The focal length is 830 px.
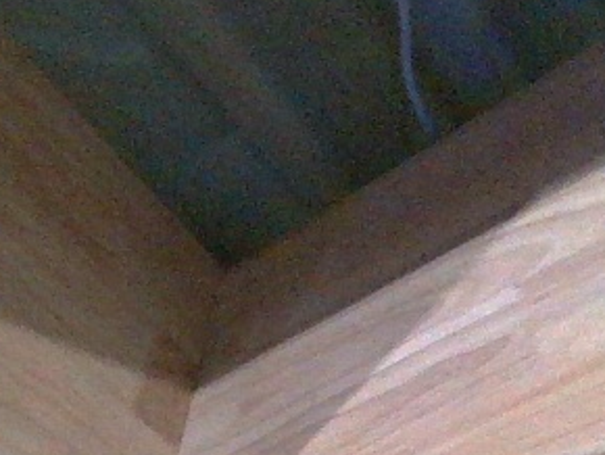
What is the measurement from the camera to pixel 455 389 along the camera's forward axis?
354 mm

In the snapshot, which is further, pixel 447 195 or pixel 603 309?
pixel 447 195

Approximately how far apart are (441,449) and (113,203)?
0.312m

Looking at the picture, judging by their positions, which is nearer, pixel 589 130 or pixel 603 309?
pixel 603 309

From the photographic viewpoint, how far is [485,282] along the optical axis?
0.407 m

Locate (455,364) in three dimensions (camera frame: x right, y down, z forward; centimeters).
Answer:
(6.9, 6.1, 36.9)

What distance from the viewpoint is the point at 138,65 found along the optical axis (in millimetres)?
644

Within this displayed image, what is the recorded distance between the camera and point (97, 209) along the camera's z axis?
0.536 metres

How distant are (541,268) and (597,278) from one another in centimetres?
3.6

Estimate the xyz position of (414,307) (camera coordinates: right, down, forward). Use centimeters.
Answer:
(5.8, 4.2, 42.9)

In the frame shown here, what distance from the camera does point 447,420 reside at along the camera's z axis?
340mm

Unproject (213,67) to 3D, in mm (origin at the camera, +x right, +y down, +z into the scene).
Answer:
(-67, -119, 651)

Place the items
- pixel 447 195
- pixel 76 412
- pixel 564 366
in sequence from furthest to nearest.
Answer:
1. pixel 447 195
2. pixel 76 412
3. pixel 564 366

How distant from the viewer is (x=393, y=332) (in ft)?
1.390

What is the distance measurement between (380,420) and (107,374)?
0.518 feet

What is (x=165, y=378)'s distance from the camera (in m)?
0.488

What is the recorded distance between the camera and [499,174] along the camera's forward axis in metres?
0.485

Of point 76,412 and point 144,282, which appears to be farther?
point 144,282

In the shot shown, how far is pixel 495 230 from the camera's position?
0.437m

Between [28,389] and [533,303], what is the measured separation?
0.778 feet

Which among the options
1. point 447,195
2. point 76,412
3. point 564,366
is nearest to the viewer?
point 564,366

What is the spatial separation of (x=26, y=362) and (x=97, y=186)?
18.2 cm

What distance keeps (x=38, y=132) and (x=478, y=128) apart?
0.281 meters
